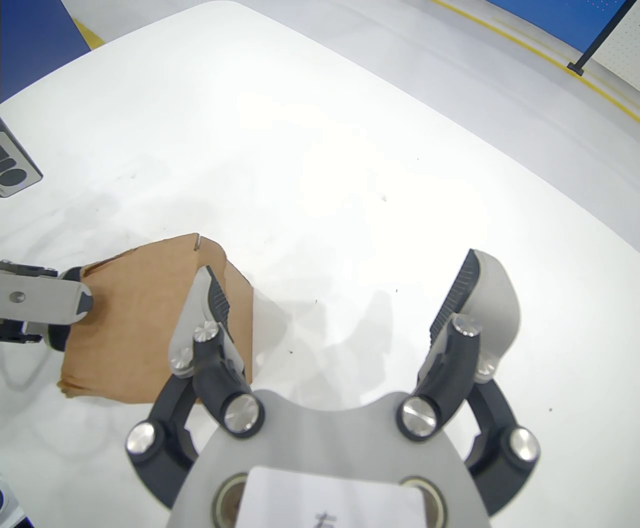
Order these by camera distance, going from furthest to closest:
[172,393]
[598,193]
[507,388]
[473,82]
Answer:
[473,82] > [598,193] > [507,388] > [172,393]

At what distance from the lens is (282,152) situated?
0.289 metres

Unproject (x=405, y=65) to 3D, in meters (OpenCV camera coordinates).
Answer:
(0.501, -1.248, 1.562)

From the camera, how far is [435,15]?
1939mm

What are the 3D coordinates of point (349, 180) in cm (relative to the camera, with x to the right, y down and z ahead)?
(2.4, -8.4, 28.2)

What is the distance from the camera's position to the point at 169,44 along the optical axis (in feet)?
1.177

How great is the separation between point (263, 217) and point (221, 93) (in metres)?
0.212

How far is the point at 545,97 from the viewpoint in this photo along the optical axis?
61.48 inches

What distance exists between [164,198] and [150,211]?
0.066 feet

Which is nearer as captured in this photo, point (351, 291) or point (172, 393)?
point (172, 393)

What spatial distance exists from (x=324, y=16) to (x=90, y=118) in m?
2.248

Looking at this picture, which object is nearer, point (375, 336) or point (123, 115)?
point (375, 336)

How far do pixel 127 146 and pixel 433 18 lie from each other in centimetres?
269.4

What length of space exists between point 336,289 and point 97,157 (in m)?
0.319

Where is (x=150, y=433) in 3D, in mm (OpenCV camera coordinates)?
(-51, 51, 62)

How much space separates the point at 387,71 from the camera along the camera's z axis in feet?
4.967

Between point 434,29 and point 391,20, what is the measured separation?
0.349m

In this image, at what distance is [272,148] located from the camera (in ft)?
0.950

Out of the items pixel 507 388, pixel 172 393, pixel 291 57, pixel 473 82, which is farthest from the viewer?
pixel 473 82

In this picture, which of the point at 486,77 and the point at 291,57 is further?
the point at 486,77

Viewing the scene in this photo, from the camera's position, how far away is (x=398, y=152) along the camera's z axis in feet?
1.010

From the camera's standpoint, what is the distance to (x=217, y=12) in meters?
0.414

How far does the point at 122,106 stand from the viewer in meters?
0.294
